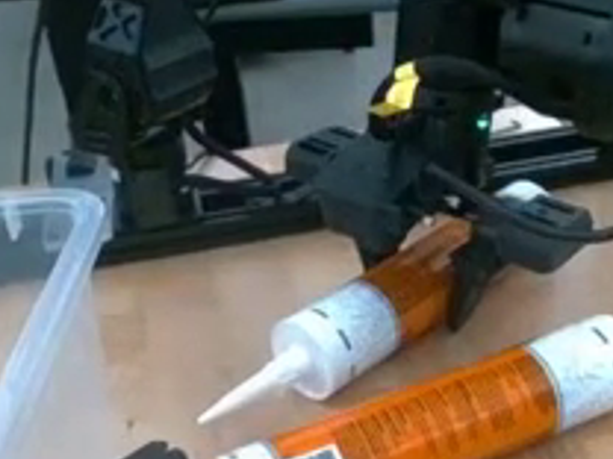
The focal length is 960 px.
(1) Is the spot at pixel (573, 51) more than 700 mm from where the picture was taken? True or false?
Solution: False.
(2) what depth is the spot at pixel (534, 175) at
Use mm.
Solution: 728 mm.
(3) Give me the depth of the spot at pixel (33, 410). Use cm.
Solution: 32.5 cm.
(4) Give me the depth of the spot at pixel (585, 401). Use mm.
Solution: 459 mm.
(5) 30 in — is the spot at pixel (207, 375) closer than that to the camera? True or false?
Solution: True.
